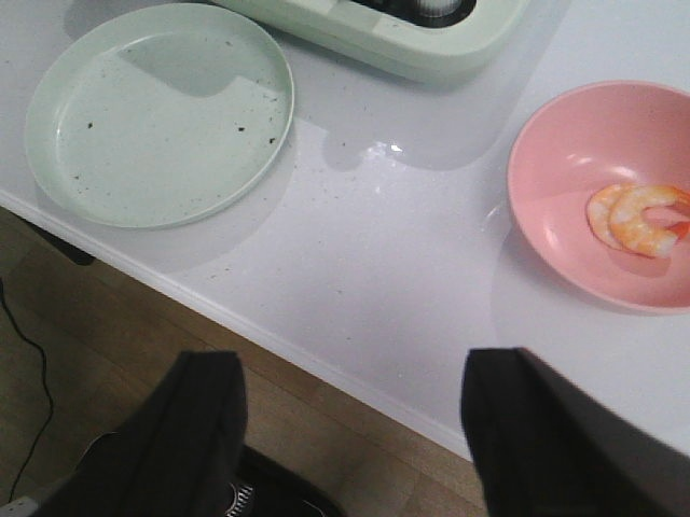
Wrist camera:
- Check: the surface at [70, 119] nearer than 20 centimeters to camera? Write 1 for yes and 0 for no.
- 0
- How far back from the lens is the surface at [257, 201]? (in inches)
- Approximately 13.9 inches.
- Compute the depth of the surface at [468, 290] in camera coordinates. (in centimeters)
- Depth: 32.1 centimeters.
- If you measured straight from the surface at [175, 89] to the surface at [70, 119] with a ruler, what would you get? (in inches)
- I get 3.1 inches.
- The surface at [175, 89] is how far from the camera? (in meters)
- 0.388 meters.
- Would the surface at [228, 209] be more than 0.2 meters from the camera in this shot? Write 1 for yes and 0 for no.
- 1
